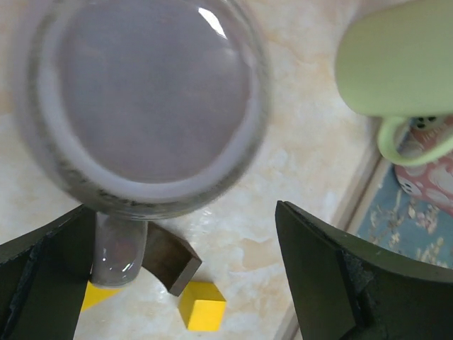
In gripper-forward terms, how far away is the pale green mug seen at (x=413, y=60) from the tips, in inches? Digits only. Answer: 3.5
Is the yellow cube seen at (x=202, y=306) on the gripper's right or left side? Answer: right
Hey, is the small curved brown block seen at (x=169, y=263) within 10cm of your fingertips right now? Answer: yes
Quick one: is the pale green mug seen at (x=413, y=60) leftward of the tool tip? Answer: no
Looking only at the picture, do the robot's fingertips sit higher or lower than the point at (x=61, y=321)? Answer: higher
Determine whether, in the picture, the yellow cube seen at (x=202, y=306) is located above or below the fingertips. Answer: below
